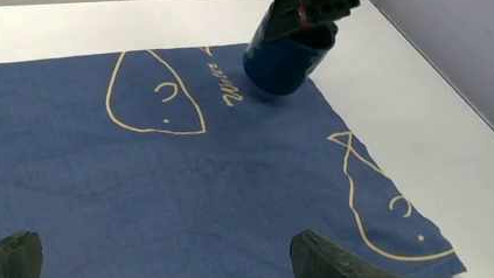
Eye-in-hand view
Q1. is the gripper right of the cloth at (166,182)
A1. yes

Q2. find the forward offset of the cloth from the fingertips along the approach axis
Use meters. Leave out the unit.
A2. 0.233

